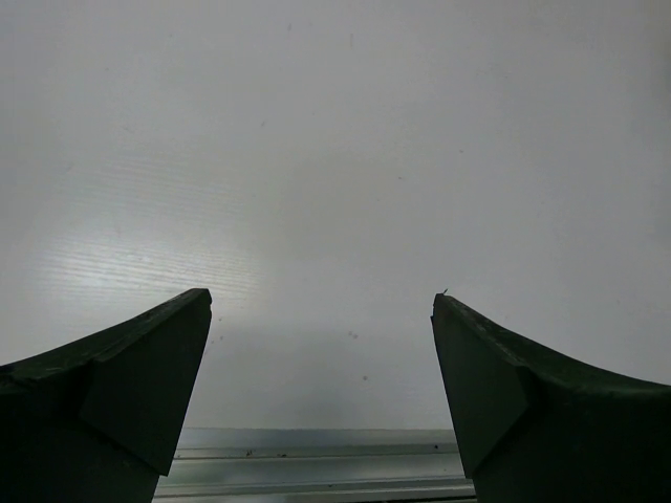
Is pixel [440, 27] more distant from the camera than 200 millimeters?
Yes

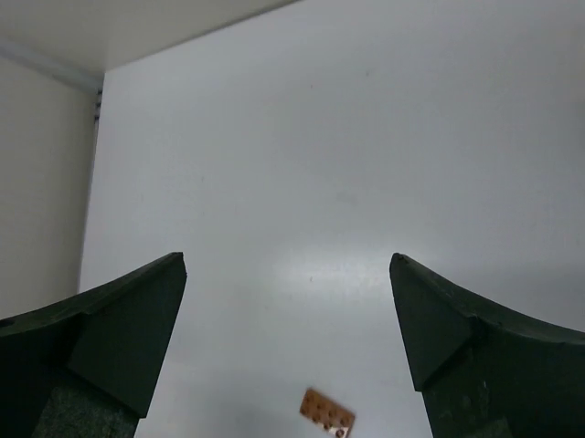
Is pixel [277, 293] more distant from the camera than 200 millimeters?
Yes

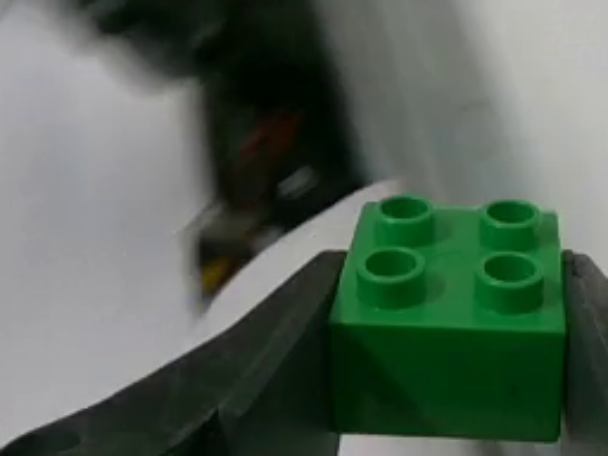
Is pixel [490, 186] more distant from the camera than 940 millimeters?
No

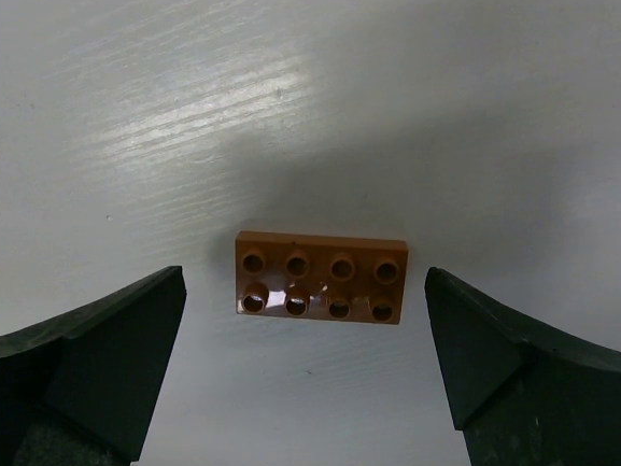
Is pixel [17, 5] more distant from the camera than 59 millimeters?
Yes

